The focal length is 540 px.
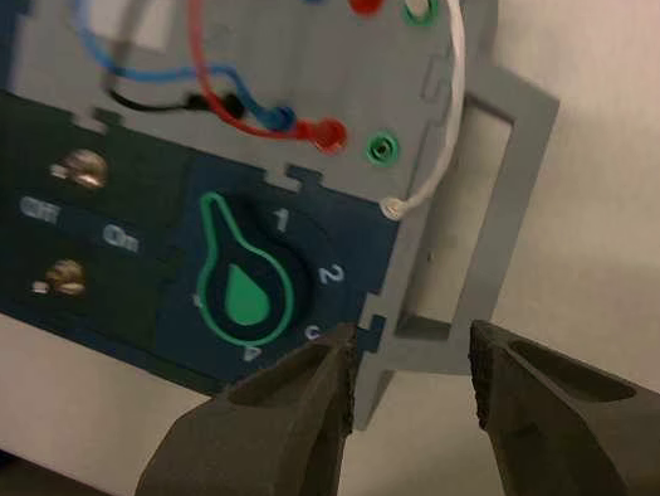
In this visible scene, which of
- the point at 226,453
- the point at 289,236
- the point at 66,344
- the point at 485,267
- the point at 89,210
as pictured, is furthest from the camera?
the point at 66,344

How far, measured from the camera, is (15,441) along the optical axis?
0.410m

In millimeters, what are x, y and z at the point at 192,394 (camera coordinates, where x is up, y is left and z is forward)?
(-96, 88, 360)

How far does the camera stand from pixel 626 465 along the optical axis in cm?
6.7

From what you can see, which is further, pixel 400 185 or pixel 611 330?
pixel 611 330

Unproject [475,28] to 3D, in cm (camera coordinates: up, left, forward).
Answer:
(8.6, -5.7, 20.2)

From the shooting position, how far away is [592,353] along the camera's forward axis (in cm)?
28.3

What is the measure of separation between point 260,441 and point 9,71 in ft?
0.871

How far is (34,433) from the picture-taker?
1.325 ft

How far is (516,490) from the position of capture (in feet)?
0.348

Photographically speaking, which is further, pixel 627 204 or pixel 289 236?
pixel 627 204

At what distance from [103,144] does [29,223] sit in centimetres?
5.8

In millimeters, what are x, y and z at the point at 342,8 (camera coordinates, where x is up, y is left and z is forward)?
(98, -6, 218)

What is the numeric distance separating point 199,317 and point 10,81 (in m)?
0.146

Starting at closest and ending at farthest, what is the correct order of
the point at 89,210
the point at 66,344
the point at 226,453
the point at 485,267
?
the point at 226,453, the point at 485,267, the point at 89,210, the point at 66,344

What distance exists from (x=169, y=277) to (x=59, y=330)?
0.226 feet

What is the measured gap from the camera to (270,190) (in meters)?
0.236

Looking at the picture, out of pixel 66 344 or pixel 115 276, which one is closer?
pixel 115 276

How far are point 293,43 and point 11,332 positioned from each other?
1.006 feet

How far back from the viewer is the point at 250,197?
0.239 meters

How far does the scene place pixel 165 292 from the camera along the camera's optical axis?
0.846 feet

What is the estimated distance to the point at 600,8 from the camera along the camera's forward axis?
263mm

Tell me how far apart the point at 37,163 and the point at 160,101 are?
73 millimetres
